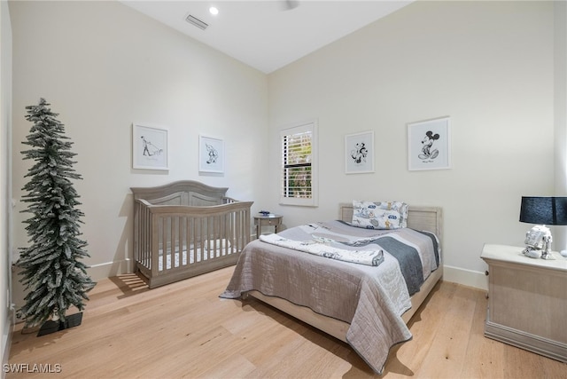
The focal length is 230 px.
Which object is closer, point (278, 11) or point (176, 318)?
point (176, 318)

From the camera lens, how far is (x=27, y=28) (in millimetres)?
2305

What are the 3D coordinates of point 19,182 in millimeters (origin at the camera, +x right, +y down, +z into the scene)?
(-2508, -67, 2223)

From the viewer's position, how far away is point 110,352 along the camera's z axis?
5.07 feet

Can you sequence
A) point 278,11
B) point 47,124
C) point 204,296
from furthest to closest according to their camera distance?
point 278,11
point 204,296
point 47,124

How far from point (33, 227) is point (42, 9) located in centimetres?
231

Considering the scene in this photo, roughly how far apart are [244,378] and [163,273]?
1661mm

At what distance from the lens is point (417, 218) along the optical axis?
2.84m

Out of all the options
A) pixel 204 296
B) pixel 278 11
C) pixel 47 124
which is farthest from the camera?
pixel 278 11

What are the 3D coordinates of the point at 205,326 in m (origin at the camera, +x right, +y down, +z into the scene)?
(-0.61, 1.08, 1.84)

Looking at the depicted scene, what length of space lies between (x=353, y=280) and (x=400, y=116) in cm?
240

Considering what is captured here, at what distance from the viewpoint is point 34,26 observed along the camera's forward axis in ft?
7.69

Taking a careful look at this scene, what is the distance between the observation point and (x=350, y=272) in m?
1.54

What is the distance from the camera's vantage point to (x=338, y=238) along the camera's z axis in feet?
8.06

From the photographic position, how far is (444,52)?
8.85 feet

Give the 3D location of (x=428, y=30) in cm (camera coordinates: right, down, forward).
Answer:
(174, -190, 280)

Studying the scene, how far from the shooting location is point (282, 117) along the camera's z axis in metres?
4.47

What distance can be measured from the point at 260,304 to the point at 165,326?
2.59 ft

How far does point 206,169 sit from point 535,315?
377 cm

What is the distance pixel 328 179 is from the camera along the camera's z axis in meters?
3.77

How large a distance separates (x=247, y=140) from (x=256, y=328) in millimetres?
3239

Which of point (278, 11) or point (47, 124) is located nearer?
point (47, 124)

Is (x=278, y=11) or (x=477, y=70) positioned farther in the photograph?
(x=278, y=11)
